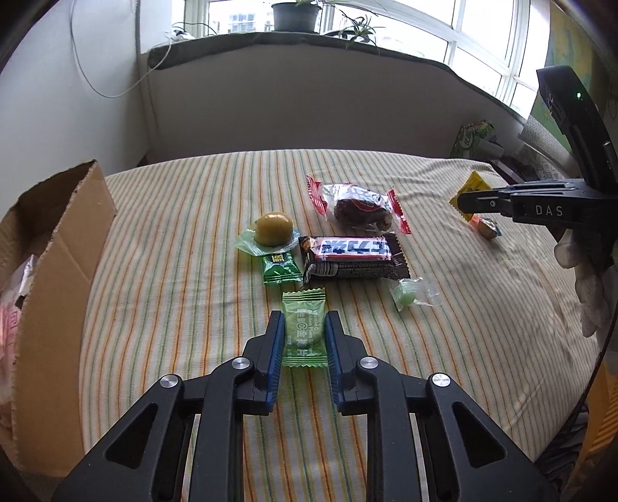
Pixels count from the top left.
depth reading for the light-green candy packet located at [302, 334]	0.114m
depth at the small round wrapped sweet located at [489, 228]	0.199m
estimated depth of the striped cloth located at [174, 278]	0.149m
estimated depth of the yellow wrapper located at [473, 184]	0.161m
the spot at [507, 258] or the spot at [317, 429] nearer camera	the spot at [317, 429]
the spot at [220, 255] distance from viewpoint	0.166m
